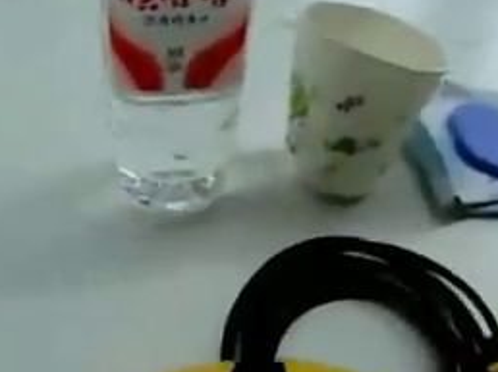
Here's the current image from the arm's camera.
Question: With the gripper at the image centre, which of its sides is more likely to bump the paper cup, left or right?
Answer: right

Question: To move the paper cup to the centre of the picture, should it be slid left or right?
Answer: left

